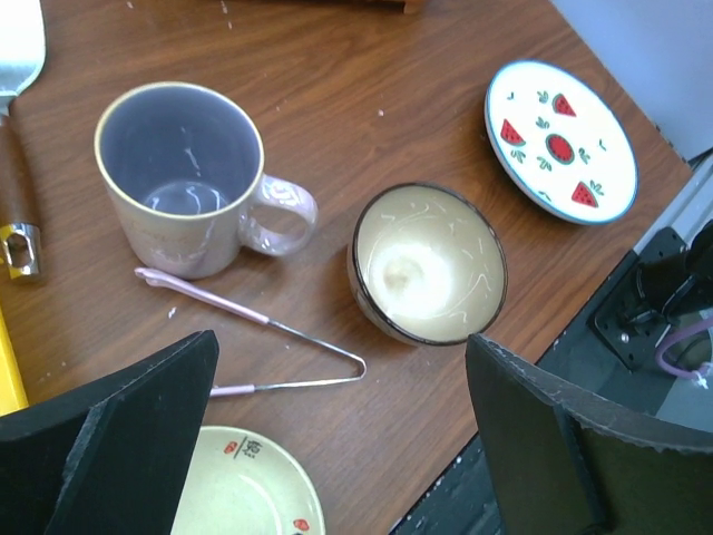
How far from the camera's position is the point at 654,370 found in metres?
0.446

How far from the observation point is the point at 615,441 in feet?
0.209

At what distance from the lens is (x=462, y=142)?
0.464m

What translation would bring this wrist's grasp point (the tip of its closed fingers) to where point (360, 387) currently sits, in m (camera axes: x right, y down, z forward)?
(0.006, 0.068, 0.197)

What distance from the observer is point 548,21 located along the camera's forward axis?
1.936 ft

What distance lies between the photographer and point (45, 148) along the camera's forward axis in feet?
1.053

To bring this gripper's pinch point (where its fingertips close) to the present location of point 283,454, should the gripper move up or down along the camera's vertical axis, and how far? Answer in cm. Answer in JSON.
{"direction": "down", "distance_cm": 9.7}

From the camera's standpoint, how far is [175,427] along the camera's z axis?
11.4 centimetres

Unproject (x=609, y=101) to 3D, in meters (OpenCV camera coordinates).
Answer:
(0.333, -0.228, 0.580)

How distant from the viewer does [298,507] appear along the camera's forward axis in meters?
0.288

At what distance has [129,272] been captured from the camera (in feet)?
1.031

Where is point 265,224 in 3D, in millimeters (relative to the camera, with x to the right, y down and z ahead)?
(-81, -38, 360)

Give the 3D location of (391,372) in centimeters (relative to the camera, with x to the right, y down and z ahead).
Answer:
(2.3, 8.4, 35.7)

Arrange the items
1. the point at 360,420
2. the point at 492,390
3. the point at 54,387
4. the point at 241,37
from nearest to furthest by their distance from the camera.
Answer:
the point at 492,390 < the point at 54,387 < the point at 360,420 < the point at 241,37

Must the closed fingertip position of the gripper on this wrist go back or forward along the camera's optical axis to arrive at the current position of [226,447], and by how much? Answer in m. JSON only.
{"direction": "forward", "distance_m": 0.137}

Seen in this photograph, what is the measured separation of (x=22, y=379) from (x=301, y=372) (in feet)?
0.590

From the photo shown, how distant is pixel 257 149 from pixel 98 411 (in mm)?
196

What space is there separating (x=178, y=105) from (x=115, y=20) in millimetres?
199

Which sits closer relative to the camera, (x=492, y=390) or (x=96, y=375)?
(x=492, y=390)

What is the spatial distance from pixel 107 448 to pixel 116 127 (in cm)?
20.9

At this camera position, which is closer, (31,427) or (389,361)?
(31,427)

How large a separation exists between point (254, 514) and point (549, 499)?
0.841 feet

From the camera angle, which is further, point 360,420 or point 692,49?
point 692,49

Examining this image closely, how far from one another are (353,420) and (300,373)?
0.181ft

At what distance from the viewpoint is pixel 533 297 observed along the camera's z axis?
432 millimetres

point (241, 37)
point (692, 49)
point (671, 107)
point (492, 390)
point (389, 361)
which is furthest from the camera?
point (671, 107)

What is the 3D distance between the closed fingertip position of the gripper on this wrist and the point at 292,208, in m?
0.138
